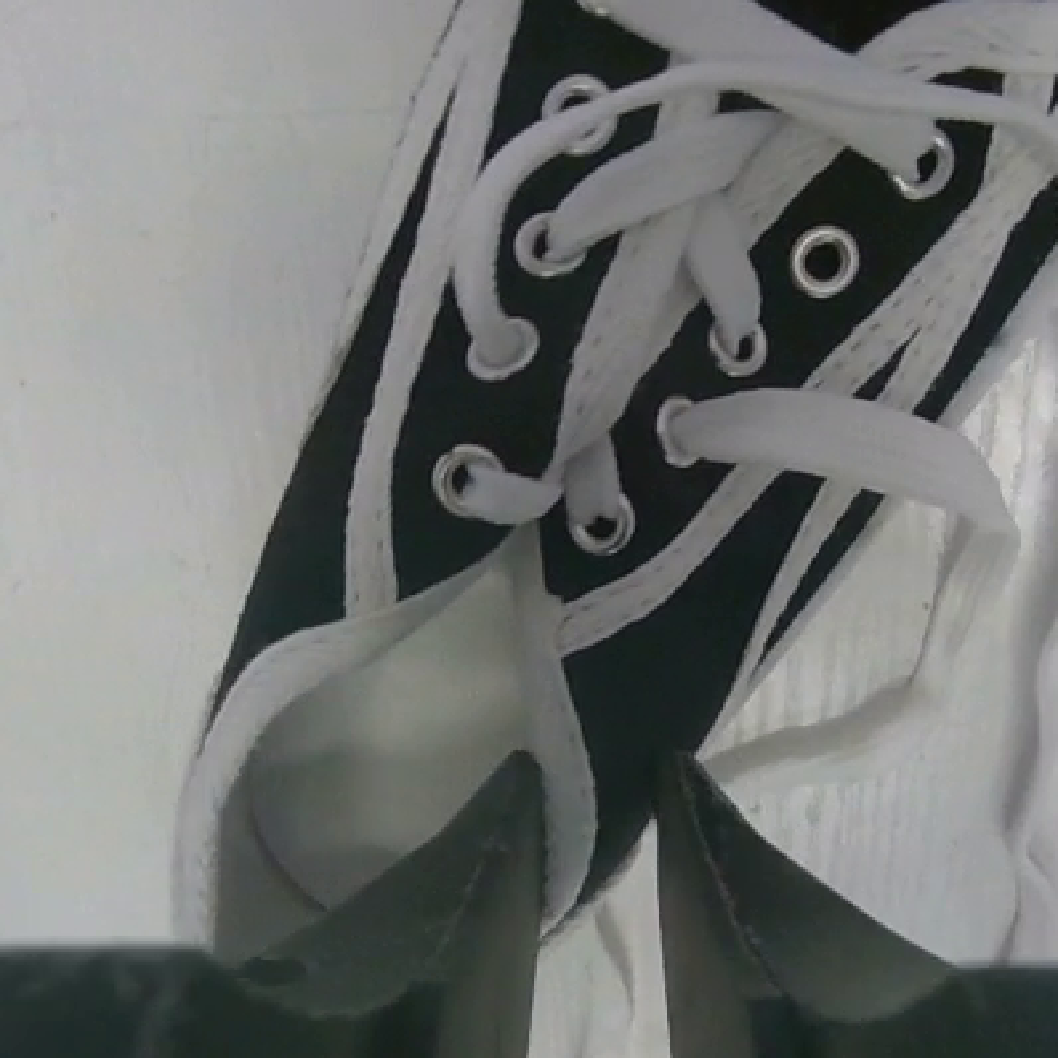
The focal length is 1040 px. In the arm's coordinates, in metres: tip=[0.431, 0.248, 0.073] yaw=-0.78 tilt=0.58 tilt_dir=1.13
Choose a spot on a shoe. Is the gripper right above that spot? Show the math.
Shoe: pixel (663, 344)
Where the gripper would land: (595, 757)
Error right in the picture: about 0.010 m
Error up in the picture: about 0.058 m
Picture right, in the arm's axes = (cos(yaw), sin(yaw)) = (cos(-0.78), sin(-0.78)) = (0.711, -0.703)
Picture up, in the arm's axes = (-sin(yaw), cos(yaw)) = (0.703, 0.711)
Move = error right * picture right + error up * picture up = 0.010 * (0.711, -0.703) + 0.058 * (0.703, 0.711) = (0.048, 0.034) m
Goal = tip + move = (0.431, 0.248) + (0.048, 0.034) = (0.479, 0.282) m
Distance to move = sqrt(0.048^2 + 0.034^2) = 0.059 m
Lined up (within 0.02 m)? 0.059 >= 0.02, so no
